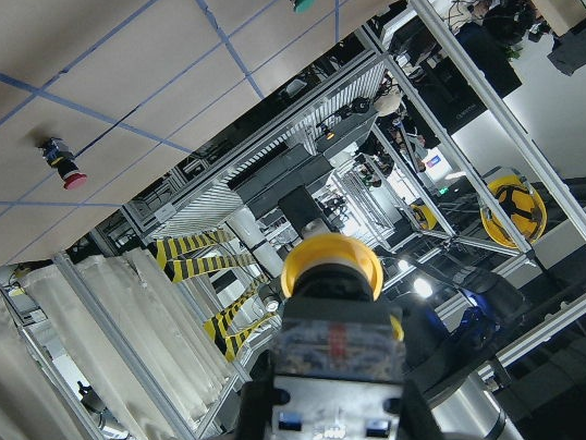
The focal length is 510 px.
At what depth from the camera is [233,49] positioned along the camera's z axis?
929mm

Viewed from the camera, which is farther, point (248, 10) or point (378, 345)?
point (248, 10)

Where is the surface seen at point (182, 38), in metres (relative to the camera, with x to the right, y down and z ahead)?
(-0.168, -0.275, 0.769)

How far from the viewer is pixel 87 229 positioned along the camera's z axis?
54.02 inches

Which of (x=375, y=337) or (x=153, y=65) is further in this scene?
(x=153, y=65)

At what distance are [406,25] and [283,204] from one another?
189.6cm

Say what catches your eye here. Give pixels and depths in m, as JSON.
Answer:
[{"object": "yellow button", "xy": [332, 292], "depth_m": 0.165}]

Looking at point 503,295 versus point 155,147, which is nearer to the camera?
point 503,295

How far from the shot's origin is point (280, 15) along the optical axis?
3.049 ft

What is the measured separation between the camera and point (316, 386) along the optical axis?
0.425 feet

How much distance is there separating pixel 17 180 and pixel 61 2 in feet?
1.323

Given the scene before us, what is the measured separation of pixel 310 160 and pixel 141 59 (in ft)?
4.533

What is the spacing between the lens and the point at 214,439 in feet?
0.408

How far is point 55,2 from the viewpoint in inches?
20.82

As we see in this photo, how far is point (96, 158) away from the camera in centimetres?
97.4

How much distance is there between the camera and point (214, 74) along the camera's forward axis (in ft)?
3.210

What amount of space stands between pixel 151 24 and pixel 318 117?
1.503 metres

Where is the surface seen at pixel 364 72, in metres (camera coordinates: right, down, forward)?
(0.278, -0.575, 1.981)
